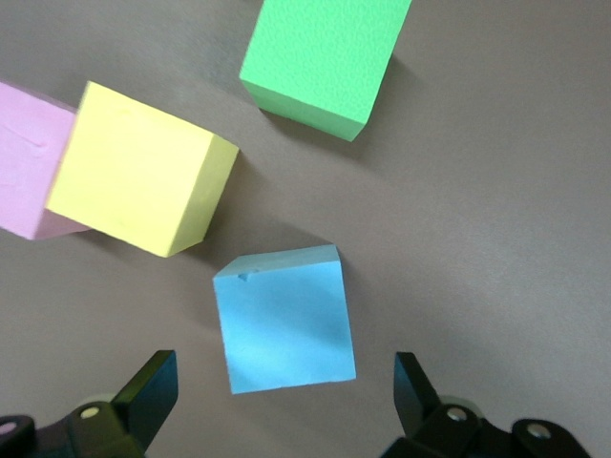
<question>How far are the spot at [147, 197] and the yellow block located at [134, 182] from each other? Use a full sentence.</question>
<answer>The real-world distance between the spot at [147, 197] and the yellow block located at [134, 182] is approximately 0.9 centimeters.</answer>
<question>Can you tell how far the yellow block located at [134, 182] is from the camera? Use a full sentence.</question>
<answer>The z-distance from the camera to the yellow block located at [134, 182] is 16.8 centimeters.</answer>
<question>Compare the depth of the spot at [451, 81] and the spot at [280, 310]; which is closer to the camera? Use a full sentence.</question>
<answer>Between the spot at [451, 81] and the spot at [280, 310], the one that comes first in depth is the spot at [280, 310].</answer>
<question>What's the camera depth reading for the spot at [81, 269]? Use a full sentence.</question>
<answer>From the lens, the spot at [81, 269] is about 23.1 centimeters away.</answer>
